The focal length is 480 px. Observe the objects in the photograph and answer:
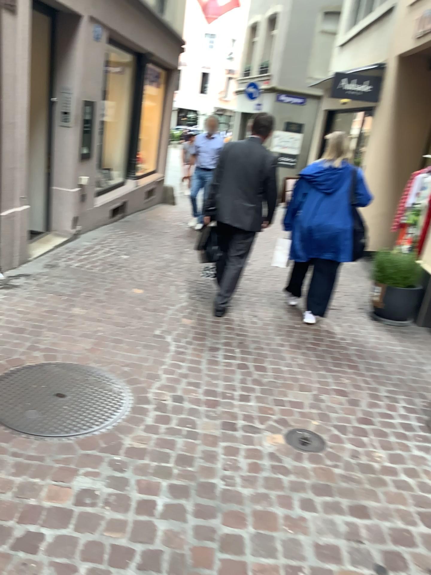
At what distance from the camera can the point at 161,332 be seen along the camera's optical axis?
3484mm

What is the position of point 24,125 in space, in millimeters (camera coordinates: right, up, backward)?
(-1620, 1324, -4051)

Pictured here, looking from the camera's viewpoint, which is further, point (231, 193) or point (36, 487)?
point (231, 193)

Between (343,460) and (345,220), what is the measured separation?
6.99 ft

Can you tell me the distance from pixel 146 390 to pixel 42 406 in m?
0.56

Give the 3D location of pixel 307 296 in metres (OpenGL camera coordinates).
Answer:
(0.82, -0.14, -4.20)

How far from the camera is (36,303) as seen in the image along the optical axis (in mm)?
3576

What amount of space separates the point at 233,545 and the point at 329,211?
279 cm

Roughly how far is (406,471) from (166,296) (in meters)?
2.58

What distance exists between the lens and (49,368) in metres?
2.69

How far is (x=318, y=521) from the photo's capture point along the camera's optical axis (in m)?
1.83

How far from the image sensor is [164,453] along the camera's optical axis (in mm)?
2127

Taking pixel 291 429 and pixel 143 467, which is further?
pixel 291 429

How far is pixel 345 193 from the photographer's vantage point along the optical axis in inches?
148

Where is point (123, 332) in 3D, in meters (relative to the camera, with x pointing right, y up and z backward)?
(-0.64, -0.36, -3.36)

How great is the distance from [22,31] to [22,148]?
90 cm

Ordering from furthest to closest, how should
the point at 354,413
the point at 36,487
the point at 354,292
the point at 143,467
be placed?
the point at 354,292, the point at 354,413, the point at 143,467, the point at 36,487

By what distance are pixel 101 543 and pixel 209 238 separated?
2687 millimetres

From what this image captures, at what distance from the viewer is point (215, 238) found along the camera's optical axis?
3.94m

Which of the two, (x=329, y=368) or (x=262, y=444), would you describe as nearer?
(x=262, y=444)

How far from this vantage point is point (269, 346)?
3.54 m

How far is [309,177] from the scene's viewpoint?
3902mm

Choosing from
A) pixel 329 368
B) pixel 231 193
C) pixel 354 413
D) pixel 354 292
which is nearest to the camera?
pixel 354 413
